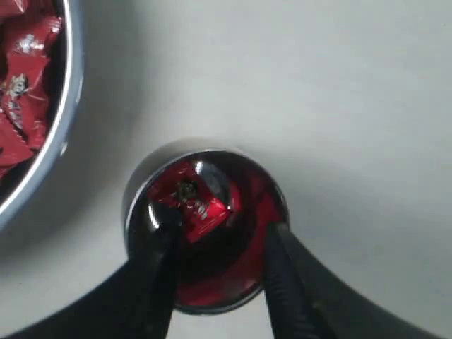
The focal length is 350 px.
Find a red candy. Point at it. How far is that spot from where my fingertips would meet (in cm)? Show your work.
Where the fingertips would meet: pixel (223, 247), depth ≈ 12.0 cm
Red candy: pixel (24, 100), depth ≈ 15.8 cm
Ahead = object depth − fingertip depth = 15.8 − 12.0 = 3.8 cm
Right of the fingertips ≈ -9.0 cm
Down from the fingertips ≈ -5.6 cm
Distance = √(ahead² + right² + down²) = √(3.8² + (-9.0)² + (-5.6)²) = 11.3 cm
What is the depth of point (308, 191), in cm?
22.7
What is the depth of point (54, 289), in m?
0.197
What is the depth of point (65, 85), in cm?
15.8
